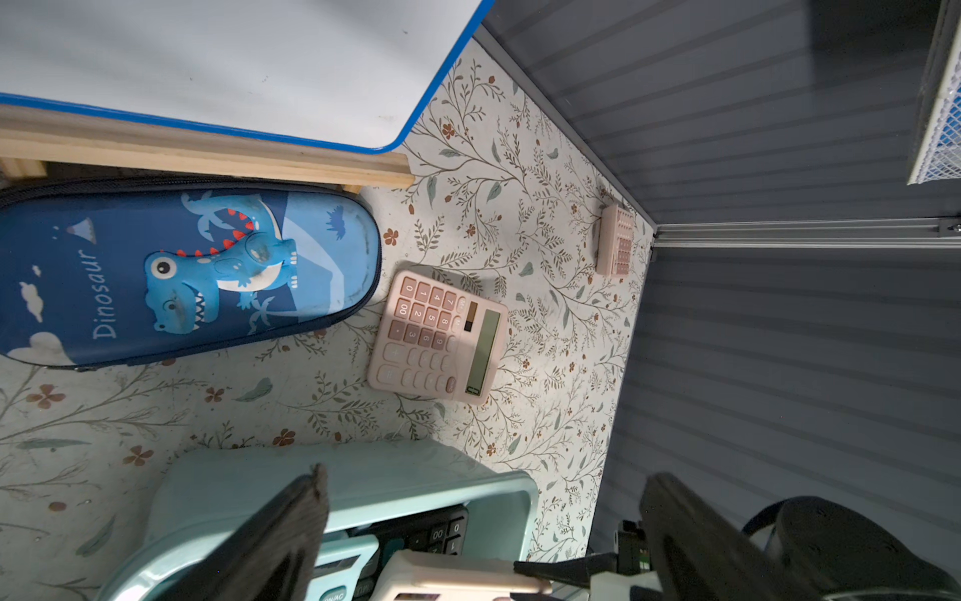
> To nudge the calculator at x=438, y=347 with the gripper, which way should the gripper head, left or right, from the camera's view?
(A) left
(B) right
(A)
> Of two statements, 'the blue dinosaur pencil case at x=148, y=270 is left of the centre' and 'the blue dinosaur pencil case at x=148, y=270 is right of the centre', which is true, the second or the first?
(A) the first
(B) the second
(A)
